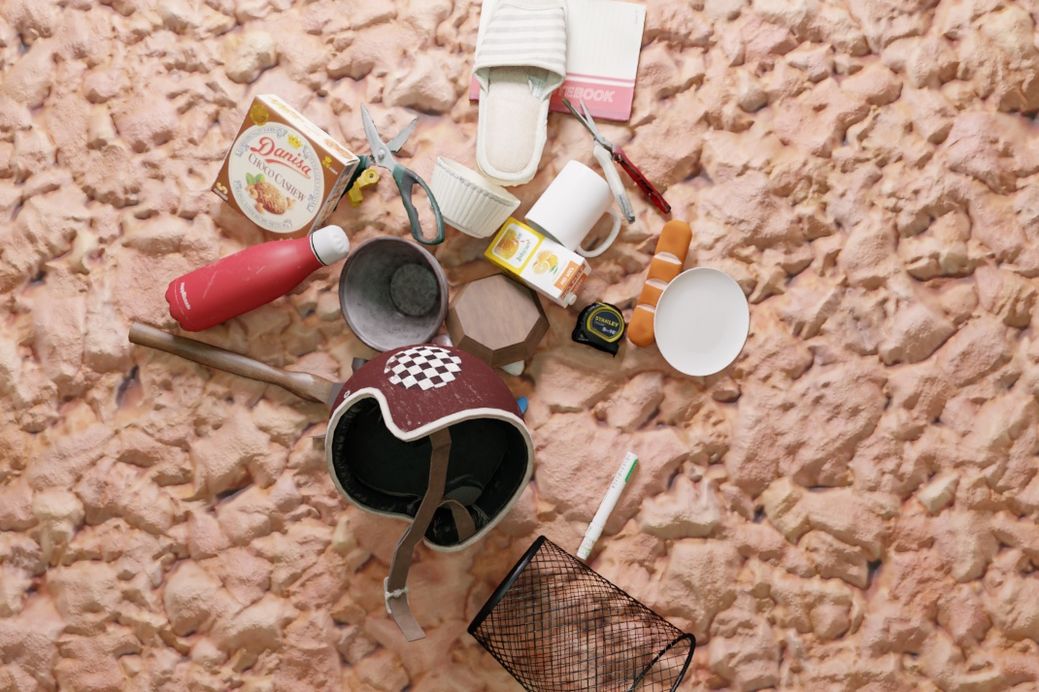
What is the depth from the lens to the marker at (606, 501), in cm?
112.0
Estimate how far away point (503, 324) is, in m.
1.092
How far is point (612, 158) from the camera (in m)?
1.085
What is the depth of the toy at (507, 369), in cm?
112.2
